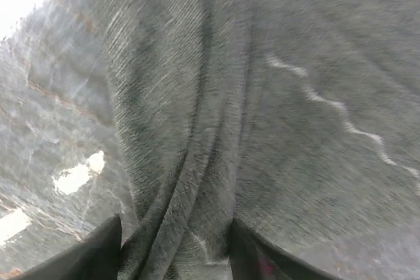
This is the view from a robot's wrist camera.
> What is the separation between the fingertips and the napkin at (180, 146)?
Roughly 3.7 centimeters.
